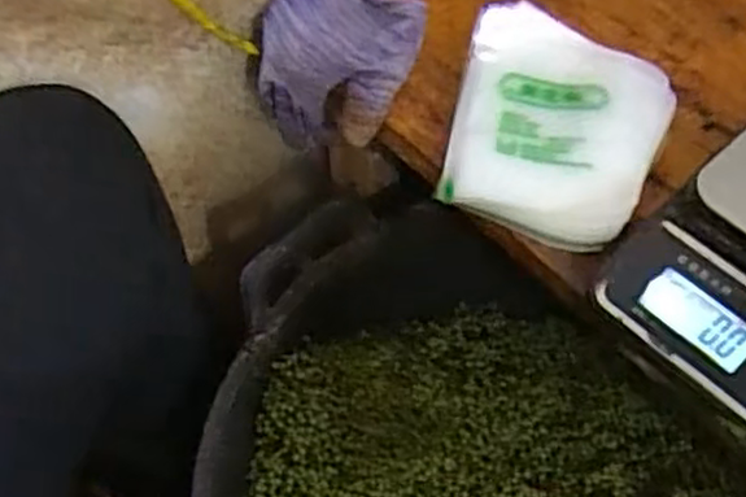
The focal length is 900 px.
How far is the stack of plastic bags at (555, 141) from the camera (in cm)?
54.6
